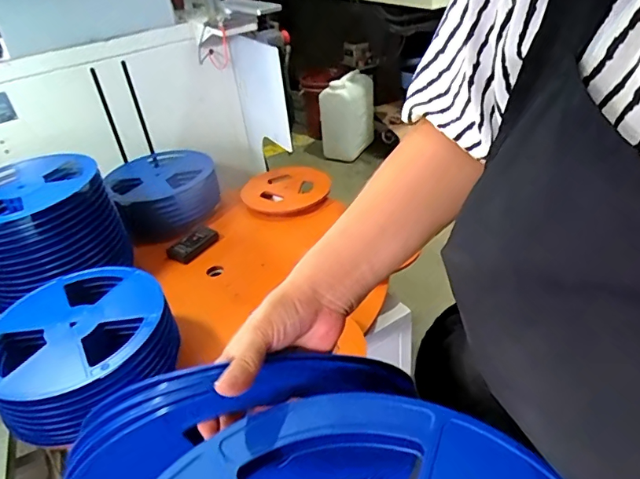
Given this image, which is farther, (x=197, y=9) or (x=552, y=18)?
(x=197, y=9)

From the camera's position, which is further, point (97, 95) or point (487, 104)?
point (97, 95)

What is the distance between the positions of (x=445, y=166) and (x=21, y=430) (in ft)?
2.58

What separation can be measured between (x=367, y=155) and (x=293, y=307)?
255.8cm

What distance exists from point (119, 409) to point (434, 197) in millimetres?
299

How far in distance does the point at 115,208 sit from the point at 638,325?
1.25 metres

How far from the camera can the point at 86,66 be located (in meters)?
1.37

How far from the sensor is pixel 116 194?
1346 mm

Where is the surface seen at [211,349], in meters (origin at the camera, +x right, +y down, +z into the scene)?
(-0.255, 0.257, 1.112)

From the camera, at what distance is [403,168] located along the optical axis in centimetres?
38.2

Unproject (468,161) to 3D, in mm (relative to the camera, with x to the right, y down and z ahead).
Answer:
(121, -64, 387)

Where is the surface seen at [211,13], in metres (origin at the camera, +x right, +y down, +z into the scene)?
(-0.322, -0.669, 1.408)

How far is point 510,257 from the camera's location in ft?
0.81

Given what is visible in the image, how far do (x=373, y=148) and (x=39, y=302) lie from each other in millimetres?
2210

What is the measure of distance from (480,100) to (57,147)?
5.316 ft

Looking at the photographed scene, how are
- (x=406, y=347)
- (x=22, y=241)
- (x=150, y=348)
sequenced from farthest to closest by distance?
(x=406, y=347) > (x=22, y=241) > (x=150, y=348)

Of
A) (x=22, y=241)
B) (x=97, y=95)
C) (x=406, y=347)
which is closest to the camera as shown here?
(x=22, y=241)

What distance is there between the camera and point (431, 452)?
1.007 ft

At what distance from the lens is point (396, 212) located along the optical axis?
1.263ft

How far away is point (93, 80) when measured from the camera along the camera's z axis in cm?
146.3

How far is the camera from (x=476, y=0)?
278mm

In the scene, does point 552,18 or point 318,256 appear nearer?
point 552,18

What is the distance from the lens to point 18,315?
90.7cm
